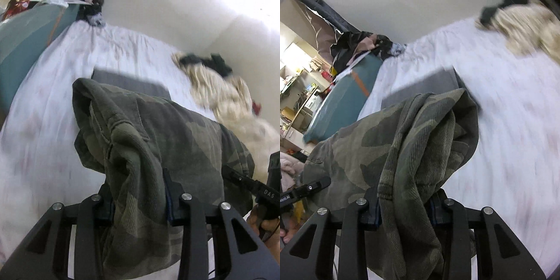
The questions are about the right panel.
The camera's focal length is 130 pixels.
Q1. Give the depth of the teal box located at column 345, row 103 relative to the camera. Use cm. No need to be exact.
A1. 55 cm.

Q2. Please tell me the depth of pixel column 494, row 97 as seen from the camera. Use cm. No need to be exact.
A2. 30 cm.

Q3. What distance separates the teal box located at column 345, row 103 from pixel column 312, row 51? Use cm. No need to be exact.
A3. 290 cm.

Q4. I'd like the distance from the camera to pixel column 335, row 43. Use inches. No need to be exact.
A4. 27 in.

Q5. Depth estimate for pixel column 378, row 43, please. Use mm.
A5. 851 mm.

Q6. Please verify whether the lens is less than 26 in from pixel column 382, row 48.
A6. Nope.

